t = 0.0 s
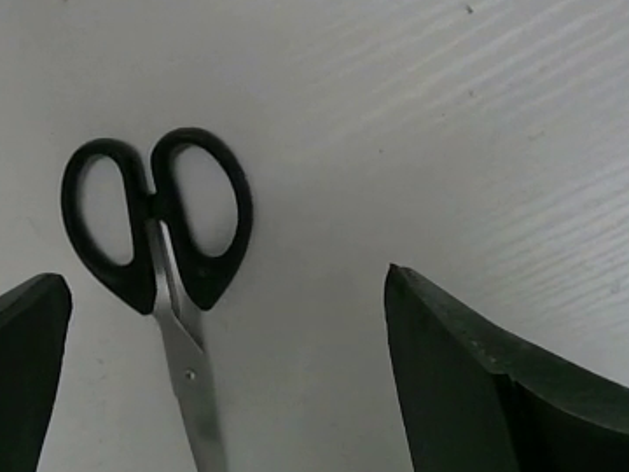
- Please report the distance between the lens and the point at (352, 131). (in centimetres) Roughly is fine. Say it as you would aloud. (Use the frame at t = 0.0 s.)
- Twenty-two centimetres
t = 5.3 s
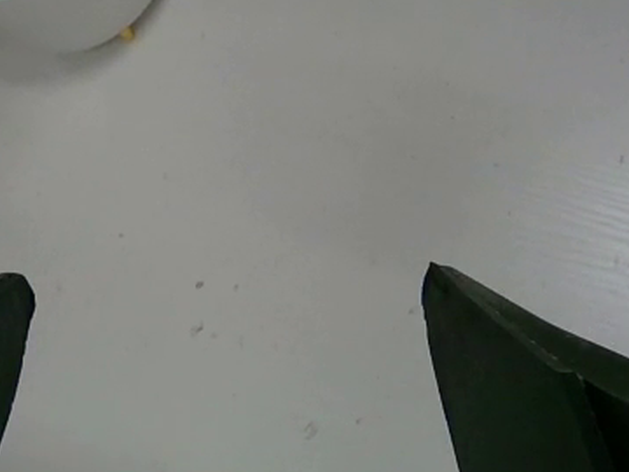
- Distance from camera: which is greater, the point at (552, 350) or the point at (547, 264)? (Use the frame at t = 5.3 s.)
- The point at (547, 264)
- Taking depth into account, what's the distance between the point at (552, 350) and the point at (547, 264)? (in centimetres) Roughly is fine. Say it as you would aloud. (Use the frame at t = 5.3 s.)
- Twenty-seven centimetres
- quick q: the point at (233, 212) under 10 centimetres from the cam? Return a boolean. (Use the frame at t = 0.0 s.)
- False
